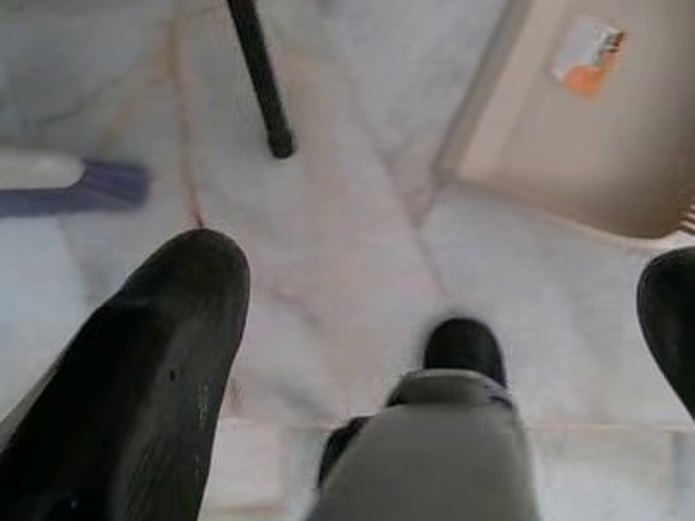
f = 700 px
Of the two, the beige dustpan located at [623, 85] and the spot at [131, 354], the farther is the beige dustpan located at [623, 85].
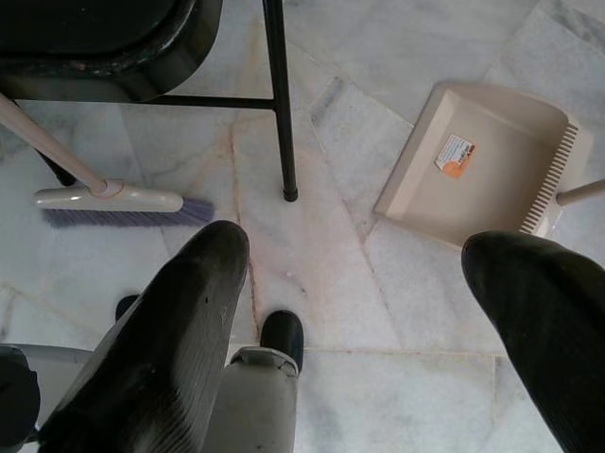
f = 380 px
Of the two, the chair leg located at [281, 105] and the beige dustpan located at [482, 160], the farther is the beige dustpan.
